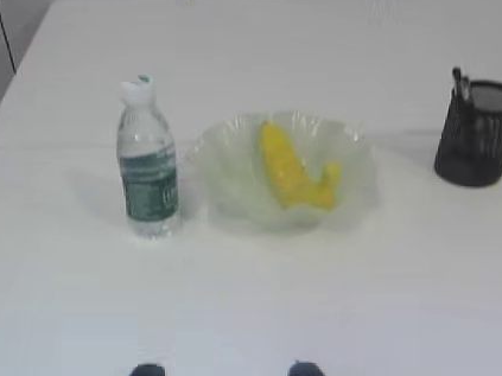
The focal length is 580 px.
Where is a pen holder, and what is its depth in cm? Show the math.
Location: (481, 126)
Edges: (461, 186), (495, 82)
Size in the image = √((495 − 461)² + (186 − 82)²) = 109 px
True size ≈ 12.6 cm
Depth = focal length × true size / size in the image = 580 × 12.6 / 109 = 67.0 cm
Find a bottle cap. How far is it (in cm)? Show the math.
Location: (138, 93)
Edges: (121, 90), (154, 90)
Size in the image = 154 − 121 = 33 px
True size ≈ 3.1 cm
Depth = focal length × true size / size in the image = 580 × 3.1 / 33 = 54.5 cm
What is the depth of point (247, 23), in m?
1.11
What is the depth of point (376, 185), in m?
0.71
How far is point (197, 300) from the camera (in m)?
0.57
